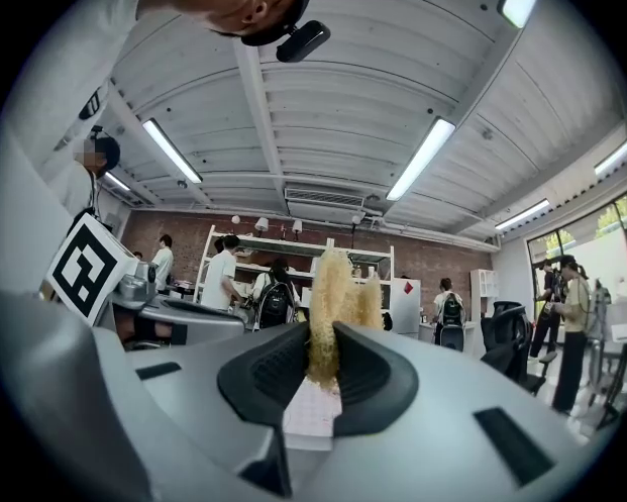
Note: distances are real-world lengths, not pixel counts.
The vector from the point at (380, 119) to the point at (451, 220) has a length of 9.2 feet.
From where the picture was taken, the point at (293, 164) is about 6.7 feet away.
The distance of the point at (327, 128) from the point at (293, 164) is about 2.5 feet.
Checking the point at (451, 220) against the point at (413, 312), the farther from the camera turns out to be the point at (451, 220).
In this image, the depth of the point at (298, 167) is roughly 6.8 feet.
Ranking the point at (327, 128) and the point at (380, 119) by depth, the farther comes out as the point at (327, 128).
